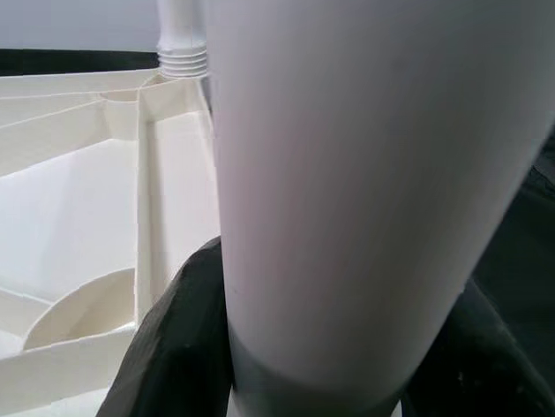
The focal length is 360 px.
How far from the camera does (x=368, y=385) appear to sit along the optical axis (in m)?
0.057

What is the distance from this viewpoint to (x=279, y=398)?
61mm

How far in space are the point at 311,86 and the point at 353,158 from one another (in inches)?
0.43

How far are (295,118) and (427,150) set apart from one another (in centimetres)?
1.8

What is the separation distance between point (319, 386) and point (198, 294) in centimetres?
2.5

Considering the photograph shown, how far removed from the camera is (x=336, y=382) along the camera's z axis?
5.6cm

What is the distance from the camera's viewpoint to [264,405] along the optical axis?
0.209 feet

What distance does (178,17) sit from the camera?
11.26 inches

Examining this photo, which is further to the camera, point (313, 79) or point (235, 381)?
point (235, 381)

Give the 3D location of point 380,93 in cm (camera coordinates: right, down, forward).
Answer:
(1.2, -1.4, 4.3)

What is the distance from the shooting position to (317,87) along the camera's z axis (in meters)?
0.044

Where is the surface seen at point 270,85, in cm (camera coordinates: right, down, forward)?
(-0.1, -1.6, 4.5)

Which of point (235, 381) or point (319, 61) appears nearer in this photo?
point (319, 61)

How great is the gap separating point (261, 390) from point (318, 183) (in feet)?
0.125

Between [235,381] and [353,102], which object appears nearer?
[353,102]

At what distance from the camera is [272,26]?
0.137 ft

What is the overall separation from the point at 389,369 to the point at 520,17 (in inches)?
1.98

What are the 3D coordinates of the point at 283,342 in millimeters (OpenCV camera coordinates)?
(1, 20, 54)

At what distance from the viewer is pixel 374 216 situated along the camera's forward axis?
0.168 ft

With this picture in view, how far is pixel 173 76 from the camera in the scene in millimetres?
304
